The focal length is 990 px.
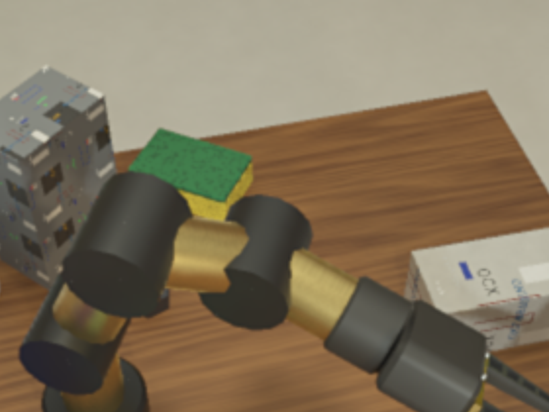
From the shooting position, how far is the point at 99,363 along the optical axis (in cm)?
71.9

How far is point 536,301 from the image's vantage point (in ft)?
2.79

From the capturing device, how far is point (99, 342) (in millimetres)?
721

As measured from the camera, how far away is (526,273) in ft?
2.83

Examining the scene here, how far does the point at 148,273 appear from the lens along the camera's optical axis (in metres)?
0.62

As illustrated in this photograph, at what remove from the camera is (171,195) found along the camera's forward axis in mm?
660

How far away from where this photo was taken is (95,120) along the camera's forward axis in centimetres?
87.9

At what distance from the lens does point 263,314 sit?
698 millimetres

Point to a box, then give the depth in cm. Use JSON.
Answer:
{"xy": [40, 167], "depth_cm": 84.2}

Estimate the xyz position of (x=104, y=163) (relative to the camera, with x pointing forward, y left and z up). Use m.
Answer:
(0.919, 0.156, 0.038)

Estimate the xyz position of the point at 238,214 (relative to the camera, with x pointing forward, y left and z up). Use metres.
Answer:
(0.711, 0.026, -0.007)
